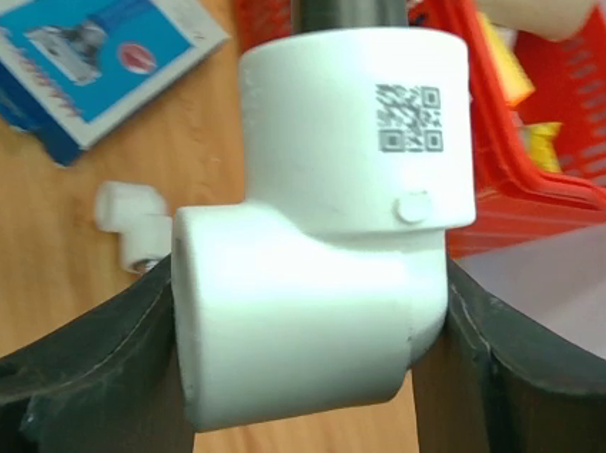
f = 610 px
How far must I push the gripper forward so the fingertips line up with the blue-and-white box @ 74,44? 0.264 metres
Is the separation between the white elbow fitting @ 310,265 and the tool tip below 0.07 metres? yes
How should I move, left or right, to get my gripper in line with the blue-and-white box @ 74,44? left
